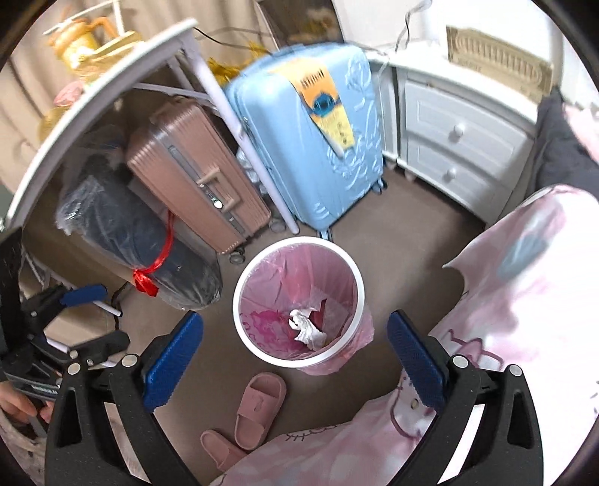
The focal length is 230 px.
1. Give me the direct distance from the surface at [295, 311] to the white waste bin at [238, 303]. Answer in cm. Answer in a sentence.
Between the surface at [295, 311] and the white waste bin at [238, 303], the distance is 18.3 cm.
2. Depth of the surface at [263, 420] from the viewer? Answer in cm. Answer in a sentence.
The z-distance from the camera to the surface at [263, 420] is 50.6 cm.
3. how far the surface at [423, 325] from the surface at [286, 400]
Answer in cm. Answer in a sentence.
The vector from the surface at [423, 325] to the surface at [286, 400] has a length of 44.9 cm.
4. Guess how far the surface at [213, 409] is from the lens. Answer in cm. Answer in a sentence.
Looking through the camera, the surface at [213, 409] is about 60.5 cm away.
